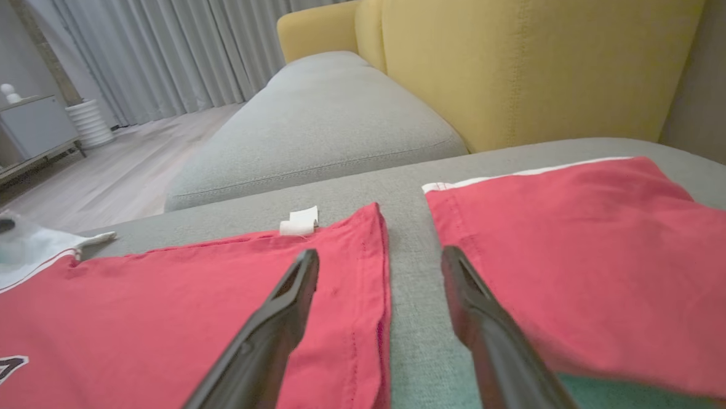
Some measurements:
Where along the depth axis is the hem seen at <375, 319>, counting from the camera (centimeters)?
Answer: 15.3 centimetres.
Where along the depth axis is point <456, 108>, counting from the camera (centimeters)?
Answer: 61.6 centimetres.
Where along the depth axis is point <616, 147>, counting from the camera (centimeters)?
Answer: 34.1 centimetres.
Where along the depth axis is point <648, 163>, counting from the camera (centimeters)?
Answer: 19.1 centimetres.
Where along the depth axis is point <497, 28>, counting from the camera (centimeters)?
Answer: 44.2 centimetres.
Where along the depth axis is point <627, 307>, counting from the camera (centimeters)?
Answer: 11.4 centimetres.
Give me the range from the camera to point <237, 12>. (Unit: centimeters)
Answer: 306.9 centimetres.
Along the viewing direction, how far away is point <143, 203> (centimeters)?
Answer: 141.2 centimetres.
